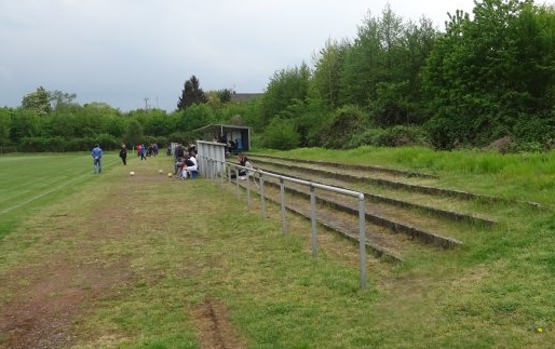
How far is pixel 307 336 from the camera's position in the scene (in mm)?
4764

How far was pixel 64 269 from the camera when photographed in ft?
27.2

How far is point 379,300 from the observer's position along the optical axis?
18.0 ft

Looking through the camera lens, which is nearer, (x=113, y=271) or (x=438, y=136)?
(x=113, y=271)

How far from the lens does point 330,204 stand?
11457mm

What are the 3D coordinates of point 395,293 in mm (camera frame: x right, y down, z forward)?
(1251, 1255, 5668)

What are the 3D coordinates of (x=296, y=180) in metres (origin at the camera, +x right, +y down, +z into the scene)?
(0.31, 0.10, 8.78)

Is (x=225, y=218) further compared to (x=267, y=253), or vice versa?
(x=225, y=218)

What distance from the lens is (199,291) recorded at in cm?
665

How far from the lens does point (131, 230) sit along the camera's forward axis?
37.5 feet

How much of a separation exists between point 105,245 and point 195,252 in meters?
2.02

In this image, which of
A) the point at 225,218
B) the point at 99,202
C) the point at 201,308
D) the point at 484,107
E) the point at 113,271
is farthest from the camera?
the point at 484,107

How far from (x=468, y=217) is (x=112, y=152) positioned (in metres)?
76.8

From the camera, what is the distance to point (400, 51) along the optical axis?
3551 centimetres

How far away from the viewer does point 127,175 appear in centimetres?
2882

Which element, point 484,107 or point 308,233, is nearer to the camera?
point 308,233

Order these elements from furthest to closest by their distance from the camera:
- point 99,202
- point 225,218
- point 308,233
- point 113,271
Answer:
point 99,202 → point 225,218 → point 308,233 → point 113,271

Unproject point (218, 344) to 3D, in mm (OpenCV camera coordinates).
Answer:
(-512, 1490, 4842)

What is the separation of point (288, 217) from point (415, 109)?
2483cm

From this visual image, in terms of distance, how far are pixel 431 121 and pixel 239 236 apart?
22.3 m

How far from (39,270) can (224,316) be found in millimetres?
3989

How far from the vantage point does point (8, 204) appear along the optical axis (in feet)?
54.7

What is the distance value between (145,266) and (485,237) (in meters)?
4.78
